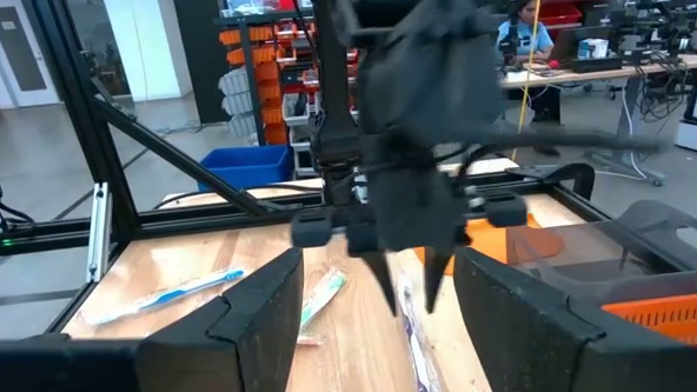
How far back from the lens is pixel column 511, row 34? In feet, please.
about 8.5 feet
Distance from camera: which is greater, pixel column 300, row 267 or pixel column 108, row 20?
pixel column 108, row 20
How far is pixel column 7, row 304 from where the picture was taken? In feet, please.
about 6.1 feet
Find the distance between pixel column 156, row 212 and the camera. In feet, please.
about 2.2 feet
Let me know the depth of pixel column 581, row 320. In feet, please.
about 0.2 feet
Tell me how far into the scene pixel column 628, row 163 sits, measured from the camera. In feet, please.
about 8.8 feet
